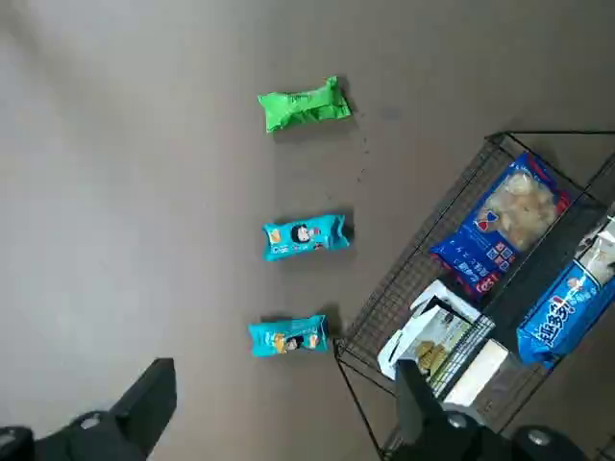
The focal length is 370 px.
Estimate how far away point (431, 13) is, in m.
0.537
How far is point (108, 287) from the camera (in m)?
0.598
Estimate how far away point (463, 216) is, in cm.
56.5
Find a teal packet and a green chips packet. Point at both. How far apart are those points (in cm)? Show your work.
Teal packet: pixel (274, 338), depth: about 55.9 cm
Green chips packet: pixel (286, 109), depth: about 52.2 cm
Difference in the image plane: about 33.3 cm
Depth difference = 55.9 - 52.2 = 3.7 cm
Distance = sqrt(difference in the image plane^2 + depth difference^2) = sqrt(33.3^2 + 3.7^2) = 33.5 cm
